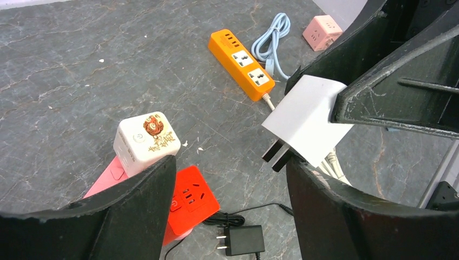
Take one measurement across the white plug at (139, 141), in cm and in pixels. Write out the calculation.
Actual size ~ 7.3 cm
Endpoints: (116, 153), (171, 126)
Apparent size = sqrt((171 - 116)**2 + (153 - 126)**2) = 61 px
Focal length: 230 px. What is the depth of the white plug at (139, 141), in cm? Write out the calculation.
Depth = focal length * actual size / apparent size = 230 * 7.3 / 61 = 27.5 cm
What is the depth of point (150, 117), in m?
0.28
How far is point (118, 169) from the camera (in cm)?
28.3
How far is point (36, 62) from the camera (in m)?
0.35
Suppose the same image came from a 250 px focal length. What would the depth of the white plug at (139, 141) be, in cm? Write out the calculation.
Depth = focal length * actual size / apparent size = 250 * 7.3 / 61 = 29.9 cm
